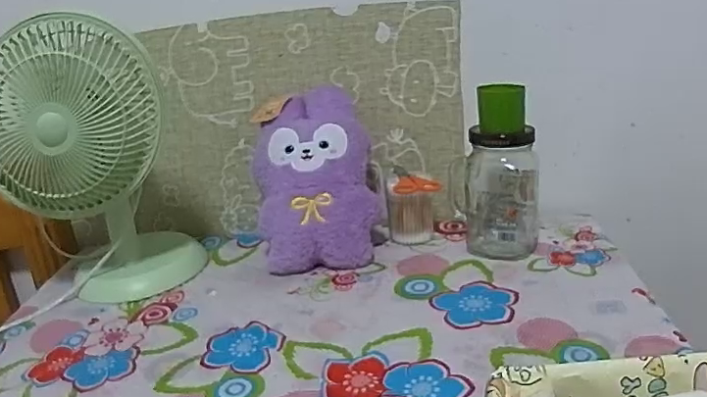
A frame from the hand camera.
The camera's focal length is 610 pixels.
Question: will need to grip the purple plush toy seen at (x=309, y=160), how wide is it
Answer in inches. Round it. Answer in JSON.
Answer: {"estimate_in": 5}

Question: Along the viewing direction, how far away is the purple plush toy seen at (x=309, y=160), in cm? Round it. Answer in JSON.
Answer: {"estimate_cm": 66}

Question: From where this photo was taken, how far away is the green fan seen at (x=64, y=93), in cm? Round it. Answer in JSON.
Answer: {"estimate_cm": 49}

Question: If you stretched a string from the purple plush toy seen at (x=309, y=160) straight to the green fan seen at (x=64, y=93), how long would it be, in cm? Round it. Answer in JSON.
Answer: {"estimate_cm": 28}

